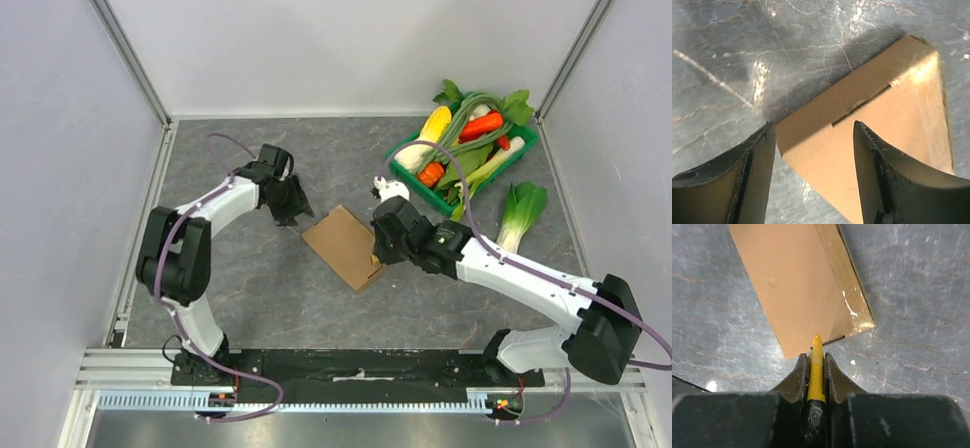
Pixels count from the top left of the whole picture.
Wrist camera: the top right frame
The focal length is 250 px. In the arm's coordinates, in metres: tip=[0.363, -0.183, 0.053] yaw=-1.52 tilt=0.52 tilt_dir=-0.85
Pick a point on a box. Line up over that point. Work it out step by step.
Box: pixel (889, 115)
Going straight down, the gripper lands at: (788, 93)
Offset right in the picture: about 0.068 m
Offset up in the picture: about -0.017 m
Picture right, in the arm's axes = (cos(yaw), sin(yaw)) = (cos(-1.52), sin(-1.52)) = (0.051, -0.999)
Picture up, in the arm's axes = (-sin(yaw), cos(yaw)) = (0.999, 0.051)
Move = offset right * picture right + offset up * picture up = 0.068 * (0.051, -0.999) + (-0.017) * (0.999, 0.051) = (-0.014, -0.069) m
New position = tip + move = (0.363, -0.183) + (-0.014, -0.069) = (0.349, -0.252) m
Length of the move = sqrt((-0.014)^2 + (-0.069)^2) = 0.070 m
Lined up before moving (within 0.02 m)? 0.070 >= 0.02, so no
